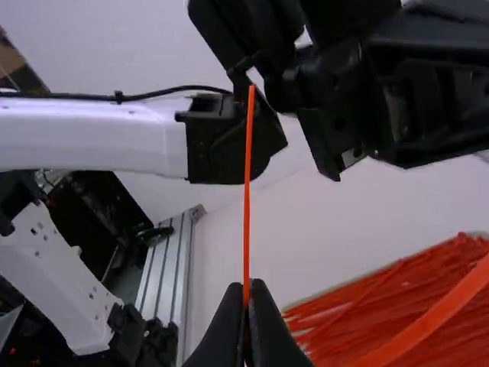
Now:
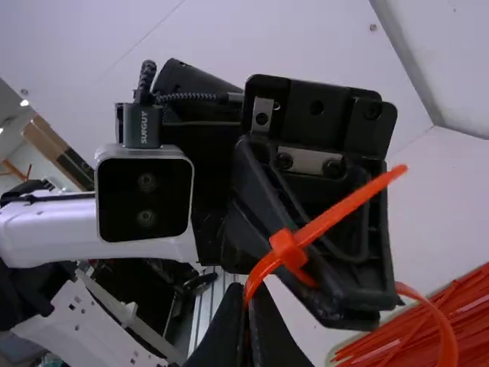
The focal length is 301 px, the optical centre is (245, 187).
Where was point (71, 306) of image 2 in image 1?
[33, 231]
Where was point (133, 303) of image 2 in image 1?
[77, 247]
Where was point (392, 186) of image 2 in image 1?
[358, 169]
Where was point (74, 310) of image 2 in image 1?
[36, 235]
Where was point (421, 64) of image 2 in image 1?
hidden
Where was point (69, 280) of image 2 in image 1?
[32, 203]
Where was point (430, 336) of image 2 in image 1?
[374, 304]
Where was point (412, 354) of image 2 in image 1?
[356, 317]
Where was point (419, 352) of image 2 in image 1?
[363, 316]
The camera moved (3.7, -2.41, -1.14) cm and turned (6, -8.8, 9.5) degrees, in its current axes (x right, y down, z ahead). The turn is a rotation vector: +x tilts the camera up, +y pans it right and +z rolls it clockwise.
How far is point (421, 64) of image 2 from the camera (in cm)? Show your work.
Same point in image 1: hidden, so can't triangulate
Depth by eye: about 70.1 cm
